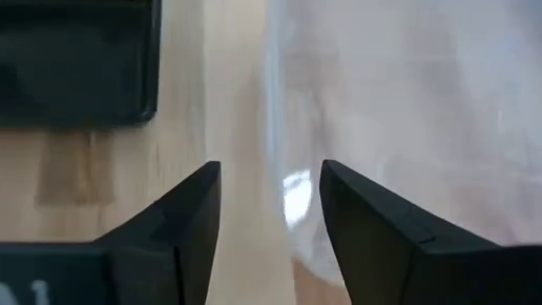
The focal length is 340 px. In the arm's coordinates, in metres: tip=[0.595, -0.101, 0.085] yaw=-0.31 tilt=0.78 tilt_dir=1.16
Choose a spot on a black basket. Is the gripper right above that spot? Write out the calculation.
Black basket: pixel (24, 32)
Spot straight below the gripper: (240, 214)
Gap right in the image ≈ -0.138 m
Gap up in the image ≈ 0.107 m
Image right, in the arm's axes = (cos(yaw), sin(yaw)) = (cos(-0.31), sin(-0.31)) = (0.952, -0.305)
Image up, in the arm's axes = (-sin(yaw), cos(yaw)) = (0.305, 0.952)
Move = gap right × image right + gap up × image up = -0.138 × (0.952, -0.305) + 0.107 × (0.305, 0.952) = (-0.099, 0.144) m
New position = tip + move = (0.595, -0.101) + (-0.099, 0.144) = (0.496, 0.043) m
Length of the move = √((-0.099)² + 0.144²) = 0.175 m
Lined up (within 0.02 m)? 0.175 ≥ 0.02, so no
